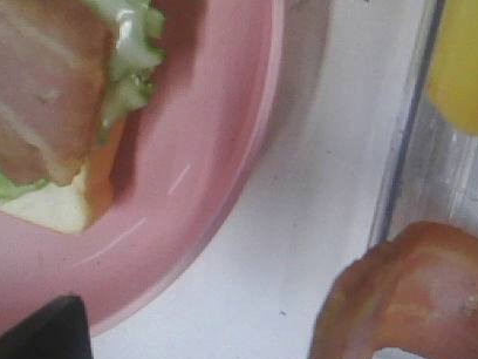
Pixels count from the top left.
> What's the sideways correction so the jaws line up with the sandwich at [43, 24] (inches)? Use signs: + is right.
-2.4
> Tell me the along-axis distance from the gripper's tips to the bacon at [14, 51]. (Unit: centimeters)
4.7
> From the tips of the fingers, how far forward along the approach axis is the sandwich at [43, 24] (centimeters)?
4.6
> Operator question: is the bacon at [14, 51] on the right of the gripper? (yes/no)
No.
